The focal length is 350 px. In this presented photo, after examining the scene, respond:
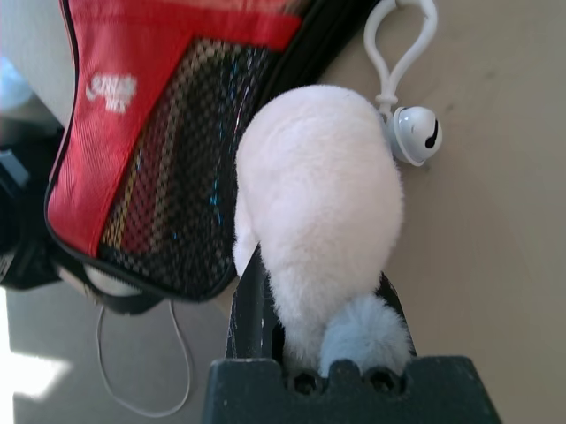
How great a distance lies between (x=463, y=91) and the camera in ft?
0.422

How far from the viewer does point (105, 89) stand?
16.6 centimetres

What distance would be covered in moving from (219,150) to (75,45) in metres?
0.099

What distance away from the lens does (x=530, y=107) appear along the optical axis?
0.121 m

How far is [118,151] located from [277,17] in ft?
0.308

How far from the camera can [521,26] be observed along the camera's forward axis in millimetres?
120

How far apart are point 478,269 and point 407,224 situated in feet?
0.101

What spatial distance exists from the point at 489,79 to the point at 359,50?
0.166 ft

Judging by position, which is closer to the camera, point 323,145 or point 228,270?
point 323,145

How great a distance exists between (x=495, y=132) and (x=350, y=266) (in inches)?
3.34

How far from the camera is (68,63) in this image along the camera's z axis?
0.681 ft

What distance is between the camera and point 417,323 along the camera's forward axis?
14.2cm

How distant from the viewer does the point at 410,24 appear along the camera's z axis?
134 millimetres

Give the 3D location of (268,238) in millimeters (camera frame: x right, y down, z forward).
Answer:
(-3, 7, 93)

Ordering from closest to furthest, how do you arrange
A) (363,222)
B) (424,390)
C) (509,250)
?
1. (424,390)
2. (363,222)
3. (509,250)

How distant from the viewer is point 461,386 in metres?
0.057

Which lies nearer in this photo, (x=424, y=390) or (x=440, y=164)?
(x=424, y=390)

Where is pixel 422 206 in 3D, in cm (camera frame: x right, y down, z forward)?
(5.7, -0.2, 13.8)

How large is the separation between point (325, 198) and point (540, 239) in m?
0.089

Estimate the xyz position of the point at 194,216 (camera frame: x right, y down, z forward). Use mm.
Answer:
(-39, 2, 162)

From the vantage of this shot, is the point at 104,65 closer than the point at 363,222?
No

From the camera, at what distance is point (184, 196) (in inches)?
6.37

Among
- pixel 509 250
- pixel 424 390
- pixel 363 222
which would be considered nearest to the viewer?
pixel 424 390
